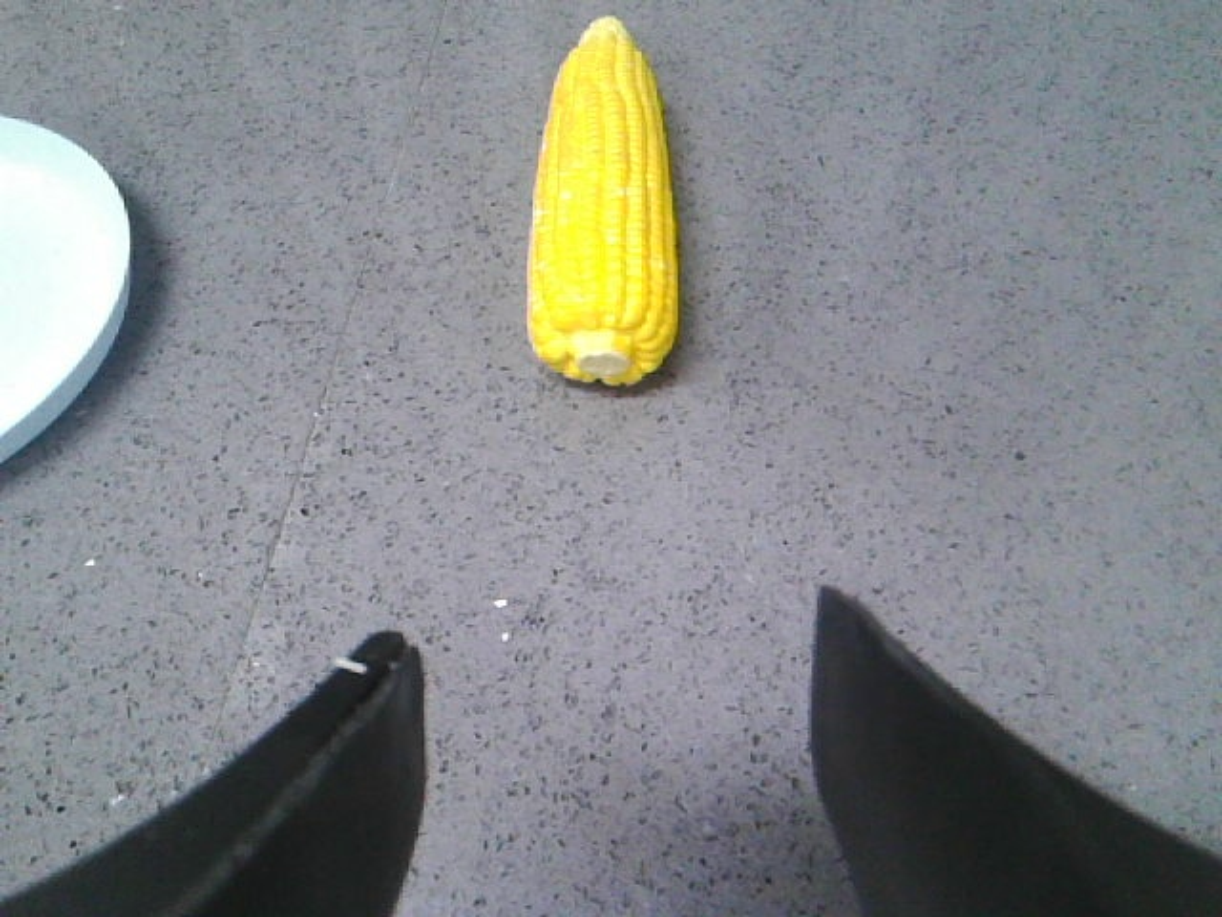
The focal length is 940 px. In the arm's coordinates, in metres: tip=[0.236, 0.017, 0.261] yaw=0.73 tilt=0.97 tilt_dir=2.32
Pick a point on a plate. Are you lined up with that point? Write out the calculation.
Plate: pixel (65, 234)
Going straight down, the gripper lands at: (645, 906)
Error right in the picture ≈ -0.213 m
Error up in the picture ≈ 0.230 m
Picture right, in the arm's axes = (cos(yaw), sin(yaw)) = (cos(0.73), sin(0.73)) = (0.745, 0.667)
Picture up, in the arm's axes = (-sin(yaw), cos(yaw)) = (-0.667, 0.745)
Move = error right · picture right + error up · picture up = -0.213 · (0.745, 0.667) + 0.230 · (-0.667, 0.745) = (-0.312, 0.029) m
New position = tip + move = (0.236, 0.017) + (-0.312, 0.029) = (-0.076, 0.046) m
Length of the move = √((-0.312)² + 0.029²) = 0.313 m
Lined up (within 0.02 m)? 0.313 ≥ 0.02, so no
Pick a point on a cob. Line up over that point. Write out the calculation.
Cob: pixel (604, 258)
Going straight down, the gripper lands at: (645, 906)
Error right in the picture ≈ -0.007 m
Error up in the picture ≈ 0.181 m
Picture right, in the arm's axes = (cos(yaw), sin(yaw)) = (cos(0.73), sin(0.73)) = (0.745, 0.667)
Picture up, in the arm's axes = (-sin(yaw), cos(yaw)) = (-0.667, 0.745)
Move = error right · picture right + error up · picture up = -0.007 · (0.745, 0.667) + 0.181 · (-0.667, 0.745) = (-0.126, 0.130) m
New position = tip + move = (0.236, 0.017) + (-0.126, 0.130) = (0.110, 0.147) m
Length of the move = √((-0.126)² + 0.130²) = 0.181 m
Already lined up (within 0.02 m)? 0.181 ≥ 0.02, so no
